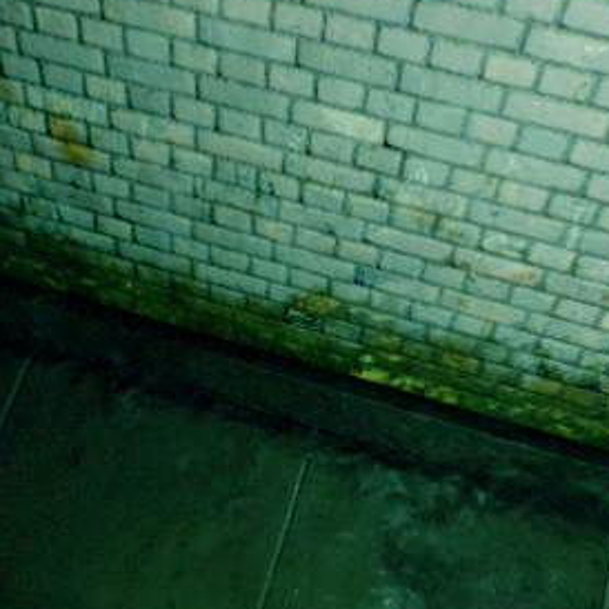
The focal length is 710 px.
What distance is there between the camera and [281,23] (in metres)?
2.10

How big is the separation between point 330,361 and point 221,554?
0.86 m

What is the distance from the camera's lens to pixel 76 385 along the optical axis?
301 centimetres

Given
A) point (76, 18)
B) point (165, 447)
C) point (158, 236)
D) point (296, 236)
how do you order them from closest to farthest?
point (76, 18) < point (296, 236) < point (158, 236) < point (165, 447)

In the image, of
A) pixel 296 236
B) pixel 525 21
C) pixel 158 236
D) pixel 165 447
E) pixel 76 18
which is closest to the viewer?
pixel 525 21

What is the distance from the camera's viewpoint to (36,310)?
3009mm

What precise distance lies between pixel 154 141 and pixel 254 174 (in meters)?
0.37

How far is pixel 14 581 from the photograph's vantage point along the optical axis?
262 cm

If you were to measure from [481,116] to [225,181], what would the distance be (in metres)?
0.89

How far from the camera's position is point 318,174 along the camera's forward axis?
7.79 ft

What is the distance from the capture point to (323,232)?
2.51 metres

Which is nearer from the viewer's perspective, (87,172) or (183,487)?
(87,172)

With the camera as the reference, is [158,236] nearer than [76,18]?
No

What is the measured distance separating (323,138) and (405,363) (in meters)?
0.96

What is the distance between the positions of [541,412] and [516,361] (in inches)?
10.8

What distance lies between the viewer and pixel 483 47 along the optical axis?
78.1 inches

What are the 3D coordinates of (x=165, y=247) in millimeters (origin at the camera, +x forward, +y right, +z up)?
(2752, -532, 214)

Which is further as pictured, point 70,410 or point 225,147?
point 70,410

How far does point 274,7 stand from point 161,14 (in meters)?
0.36

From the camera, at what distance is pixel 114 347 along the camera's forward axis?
302cm

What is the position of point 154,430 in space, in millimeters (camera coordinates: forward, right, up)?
(2933, -617, -522)

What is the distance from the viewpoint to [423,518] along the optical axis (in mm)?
2778

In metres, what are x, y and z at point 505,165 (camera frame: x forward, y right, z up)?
(2.18, 0.62, 0.42)
